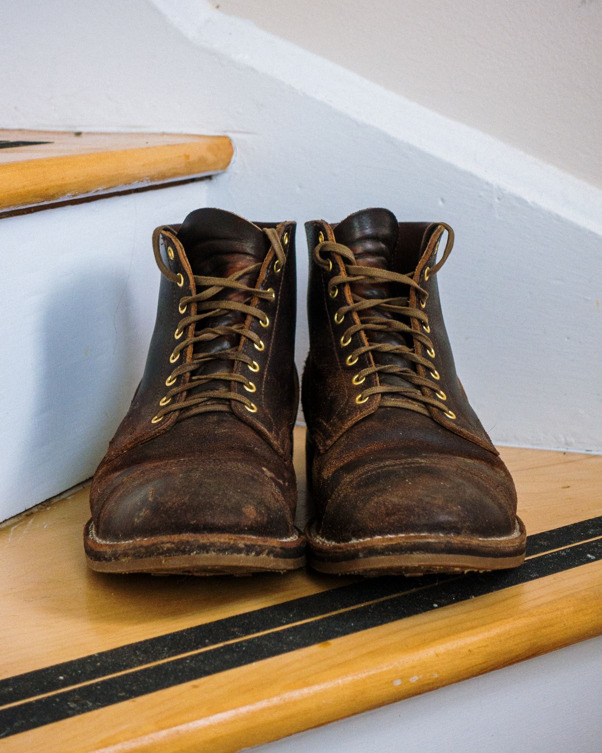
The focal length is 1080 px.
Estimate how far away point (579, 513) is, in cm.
63.8
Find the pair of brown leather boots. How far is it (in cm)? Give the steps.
Location: (352, 410)
Edge pixels: (138, 386), (490, 444)
Size in pixels = √((490 - 138)² + (444 - 386)²) = 357 px
True size ≈ 19.5 cm
Distance = focal length × true size / size in pixels = 1080 × 19.5 / 357 = 59.0 cm
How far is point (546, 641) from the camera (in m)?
0.521
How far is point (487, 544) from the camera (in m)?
0.529
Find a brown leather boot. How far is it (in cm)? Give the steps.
Location: (396, 414)
Edge pixels: (356, 212), (426, 571)
Size in pixels = √((426 - 356)² + (571 - 212)²) = 366 px
True size ≈ 20.0 cm
Distance = focal length × true size / size in pixels = 1080 × 20.0 / 366 = 59.0 cm
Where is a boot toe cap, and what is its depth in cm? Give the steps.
Location: (192, 501)
Edge pixels: (93, 504), (284, 500)
Size in pixels = √((284 - 93)² + (504 - 500)²) = 191 px
True size ≈ 9.5 cm
Distance = focal length × true size / size in pixels = 1080 × 9.5 / 191 = 53.7 cm
